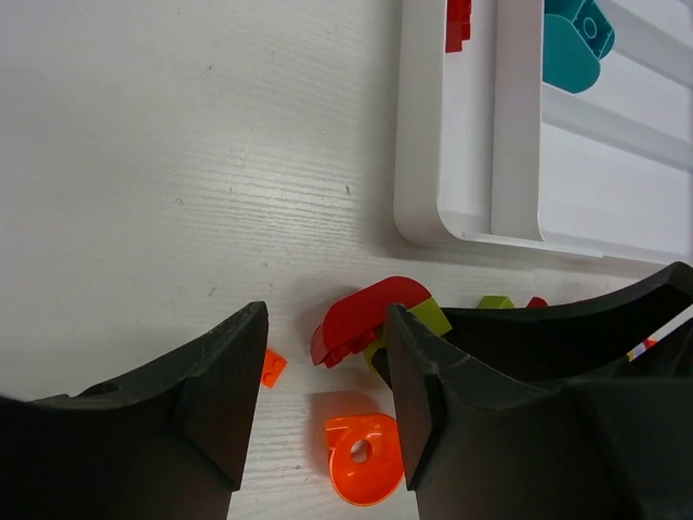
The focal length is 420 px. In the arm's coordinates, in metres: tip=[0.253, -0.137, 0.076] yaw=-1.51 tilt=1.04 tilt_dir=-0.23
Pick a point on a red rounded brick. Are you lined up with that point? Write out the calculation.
Red rounded brick: pixel (363, 316)
Going straight down, the gripper lands at: (274, 309)
Offset right in the image ≈ 0.034 m
Offset up in the image ≈ -0.004 m
Image right, in the arm's axes = (cos(yaw), sin(yaw)) = (cos(-1.51), sin(-1.51)) = (0.061, -0.998)
Image up, in the arm's axes = (-sin(yaw), cos(yaw)) = (0.998, 0.061)
Move = offset right · image right + offset up · image up = 0.034 · (0.061, -0.998) + (-0.004) · (0.998, 0.061) = (-0.002, -0.034) m
New position = tip + move = (0.253, -0.137) + (-0.002, -0.034) = (0.251, -0.171) m
Length of the move = √((-0.002)² + (-0.034)²) = 0.034 m
Lined up (within 0.02 m)? 0.034 ≥ 0.02, so no
